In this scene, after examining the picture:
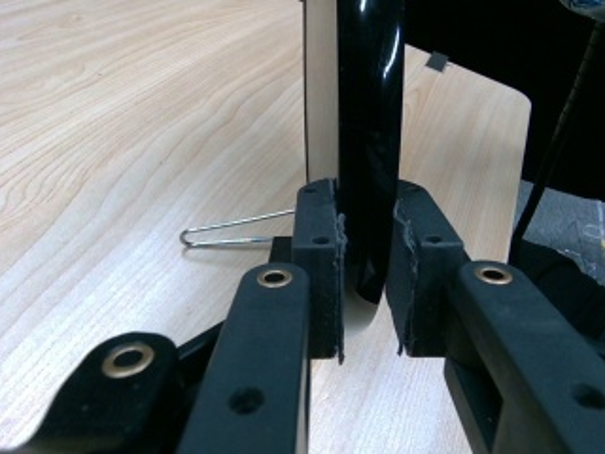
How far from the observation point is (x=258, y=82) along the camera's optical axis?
1.192 ft

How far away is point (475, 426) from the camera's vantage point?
66 mm

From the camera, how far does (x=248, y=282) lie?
0.076 meters

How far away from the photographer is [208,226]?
24.6cm

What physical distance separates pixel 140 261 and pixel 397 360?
0.144 meters

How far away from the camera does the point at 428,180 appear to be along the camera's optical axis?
12.25 inches

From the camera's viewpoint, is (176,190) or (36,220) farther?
(176,190)

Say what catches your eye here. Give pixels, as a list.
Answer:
- thin bent wire clip (222, 243)

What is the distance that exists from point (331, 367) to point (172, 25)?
0.363 meters

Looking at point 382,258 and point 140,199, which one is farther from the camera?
point 140,199

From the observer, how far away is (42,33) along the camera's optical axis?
0.356 m

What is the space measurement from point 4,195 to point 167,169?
0.087 meters

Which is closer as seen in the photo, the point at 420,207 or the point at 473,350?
the point at 473,350

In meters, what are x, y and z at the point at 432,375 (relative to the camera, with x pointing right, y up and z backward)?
(0.066, -0.076, -0.205)

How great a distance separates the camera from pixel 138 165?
0.887 ft

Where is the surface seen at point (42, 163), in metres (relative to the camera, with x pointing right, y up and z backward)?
(-0.157, 0.038, -0.258)

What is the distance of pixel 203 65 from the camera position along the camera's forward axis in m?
0.367

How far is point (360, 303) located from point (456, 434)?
0.424 feet
